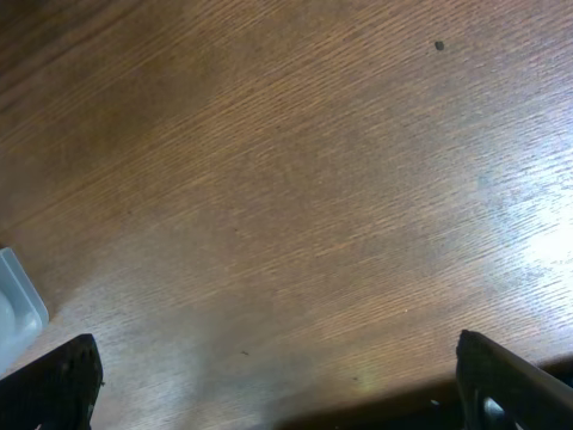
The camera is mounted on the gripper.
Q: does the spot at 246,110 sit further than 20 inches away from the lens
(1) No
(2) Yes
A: (1) No
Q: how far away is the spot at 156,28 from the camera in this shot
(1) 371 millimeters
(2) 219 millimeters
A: (2) 219 millimeters
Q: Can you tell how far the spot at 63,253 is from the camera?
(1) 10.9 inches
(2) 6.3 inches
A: (1) 10.9 inches
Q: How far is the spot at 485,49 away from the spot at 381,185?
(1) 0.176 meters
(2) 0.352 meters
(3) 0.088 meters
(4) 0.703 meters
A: (3) 0.088 meters
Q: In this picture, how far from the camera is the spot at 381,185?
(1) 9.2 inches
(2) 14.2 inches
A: (1) 9.2 inches
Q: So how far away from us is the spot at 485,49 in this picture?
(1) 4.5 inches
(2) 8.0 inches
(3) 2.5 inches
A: (2) 8.0 inches
